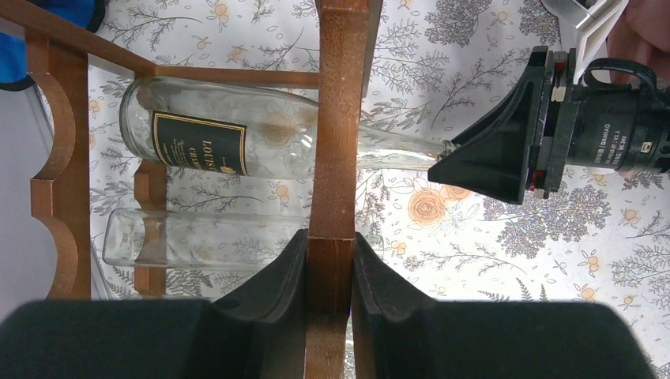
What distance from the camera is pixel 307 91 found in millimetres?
353

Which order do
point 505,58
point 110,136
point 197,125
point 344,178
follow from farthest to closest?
point 110,136, point 505,58, point 197,125, point 344,178

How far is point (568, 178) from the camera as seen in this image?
0.354 meters

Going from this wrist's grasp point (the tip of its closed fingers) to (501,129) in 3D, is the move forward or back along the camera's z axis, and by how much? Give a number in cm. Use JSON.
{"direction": "forward", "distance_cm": 9.6}

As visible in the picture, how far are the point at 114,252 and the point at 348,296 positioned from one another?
0.321 m

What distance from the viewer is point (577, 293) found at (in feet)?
1.200

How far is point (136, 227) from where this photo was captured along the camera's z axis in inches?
13.59

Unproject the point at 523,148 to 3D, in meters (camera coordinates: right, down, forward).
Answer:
(0.136, -0.033, 0.246)

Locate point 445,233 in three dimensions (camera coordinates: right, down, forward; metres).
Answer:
(0.118, 0.043, 0.368)

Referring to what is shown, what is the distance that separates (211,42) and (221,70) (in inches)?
1.52

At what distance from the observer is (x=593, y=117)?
8.74 inches

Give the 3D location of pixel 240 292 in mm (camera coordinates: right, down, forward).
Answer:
(-23, 23, 80)

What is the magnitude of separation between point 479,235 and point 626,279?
165 mm

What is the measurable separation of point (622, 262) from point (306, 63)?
399 millimetres

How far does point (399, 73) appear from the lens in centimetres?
35.4

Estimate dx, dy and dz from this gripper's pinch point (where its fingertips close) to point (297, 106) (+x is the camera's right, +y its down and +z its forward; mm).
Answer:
(-29, -89, 124)

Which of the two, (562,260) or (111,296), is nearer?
(562,260)

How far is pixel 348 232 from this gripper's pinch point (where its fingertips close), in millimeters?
36

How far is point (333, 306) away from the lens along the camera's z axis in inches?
4.55

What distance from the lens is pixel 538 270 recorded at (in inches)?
14.40

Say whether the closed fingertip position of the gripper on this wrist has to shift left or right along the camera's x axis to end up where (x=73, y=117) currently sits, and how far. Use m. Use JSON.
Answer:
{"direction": "left", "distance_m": 0.169}

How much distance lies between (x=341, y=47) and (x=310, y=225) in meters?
0.063

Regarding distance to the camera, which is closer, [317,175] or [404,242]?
[317,175]

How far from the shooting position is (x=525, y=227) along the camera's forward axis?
36.2 centimetres

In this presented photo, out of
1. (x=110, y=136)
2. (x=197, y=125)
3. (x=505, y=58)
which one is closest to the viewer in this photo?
(x=197, y=125)

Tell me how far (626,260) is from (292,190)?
1.203 feet

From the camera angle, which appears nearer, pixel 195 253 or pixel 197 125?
pixel 197 125
